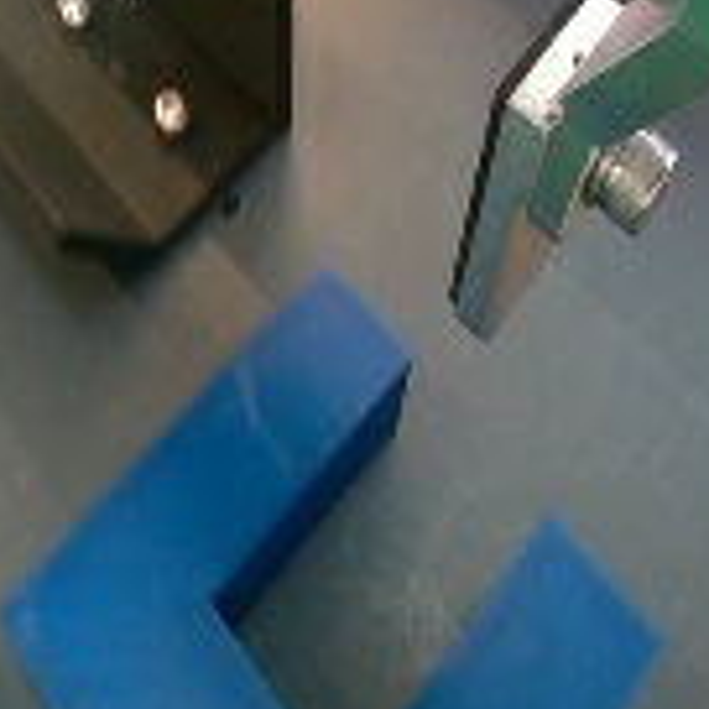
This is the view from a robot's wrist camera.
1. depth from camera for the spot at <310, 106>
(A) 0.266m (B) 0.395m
A
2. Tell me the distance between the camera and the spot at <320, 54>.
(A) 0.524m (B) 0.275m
B
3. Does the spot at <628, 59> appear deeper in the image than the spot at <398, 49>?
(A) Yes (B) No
B
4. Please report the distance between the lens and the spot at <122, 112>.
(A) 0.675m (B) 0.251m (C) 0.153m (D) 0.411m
B
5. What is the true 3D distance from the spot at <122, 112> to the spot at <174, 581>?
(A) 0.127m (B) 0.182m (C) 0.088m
A
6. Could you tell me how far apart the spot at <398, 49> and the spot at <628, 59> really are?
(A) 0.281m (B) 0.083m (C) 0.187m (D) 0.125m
C
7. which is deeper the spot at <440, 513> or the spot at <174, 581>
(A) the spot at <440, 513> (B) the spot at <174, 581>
A
